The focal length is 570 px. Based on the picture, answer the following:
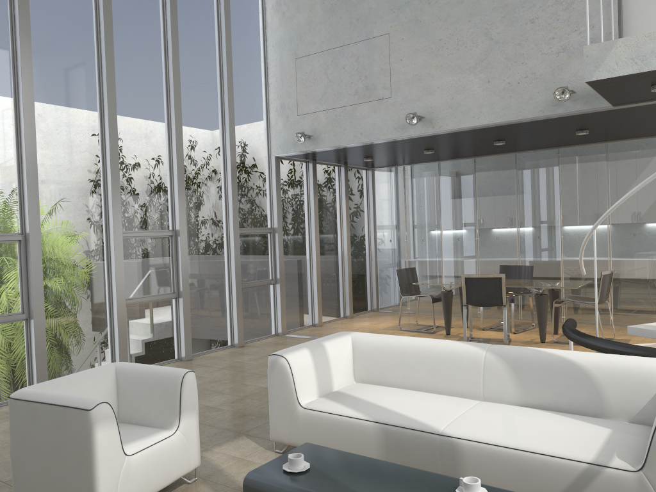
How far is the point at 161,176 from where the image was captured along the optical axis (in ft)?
22.7

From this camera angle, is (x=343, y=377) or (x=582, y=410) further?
(x=343, y=377)

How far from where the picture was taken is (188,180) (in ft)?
23.8

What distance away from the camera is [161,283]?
690 centimetres

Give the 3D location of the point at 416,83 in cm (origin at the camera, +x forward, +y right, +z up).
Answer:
(703, 110, 201)

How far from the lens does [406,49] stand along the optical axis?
7095 millimetres

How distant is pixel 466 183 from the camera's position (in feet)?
31.4

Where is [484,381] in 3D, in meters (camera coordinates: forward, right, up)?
(3.75, 1.03, -0.89)

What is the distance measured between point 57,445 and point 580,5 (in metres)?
6.12

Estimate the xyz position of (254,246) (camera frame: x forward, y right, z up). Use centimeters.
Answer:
(821, -107, 0)

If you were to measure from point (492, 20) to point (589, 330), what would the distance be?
4.48m

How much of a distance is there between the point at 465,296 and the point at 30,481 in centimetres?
549

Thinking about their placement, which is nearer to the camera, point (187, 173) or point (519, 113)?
point (519, 113)

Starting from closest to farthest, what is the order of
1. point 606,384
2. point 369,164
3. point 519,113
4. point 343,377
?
1. point 606,384
2. point 343,377
3. point 519,113
4. point 369,164

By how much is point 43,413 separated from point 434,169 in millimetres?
8036

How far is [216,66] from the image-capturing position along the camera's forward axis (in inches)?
302

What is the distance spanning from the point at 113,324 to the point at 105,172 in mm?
1684

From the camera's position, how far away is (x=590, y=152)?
8.44 m

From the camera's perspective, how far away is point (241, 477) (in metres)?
3.58

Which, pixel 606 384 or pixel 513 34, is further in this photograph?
pixel 513 34

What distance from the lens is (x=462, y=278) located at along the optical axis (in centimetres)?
730

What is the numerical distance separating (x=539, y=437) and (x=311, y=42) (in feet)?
21.0

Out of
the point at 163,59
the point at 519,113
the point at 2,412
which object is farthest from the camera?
the point at 163,59
